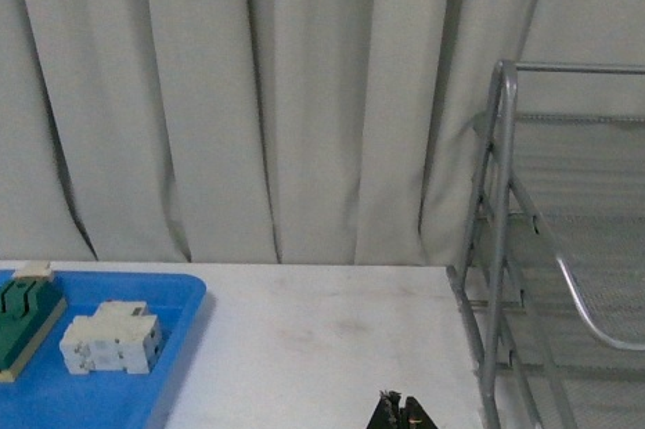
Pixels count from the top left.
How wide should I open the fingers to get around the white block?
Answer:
About 3.4 in
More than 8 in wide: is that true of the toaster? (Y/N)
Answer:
I can't find the toaster in this picture.
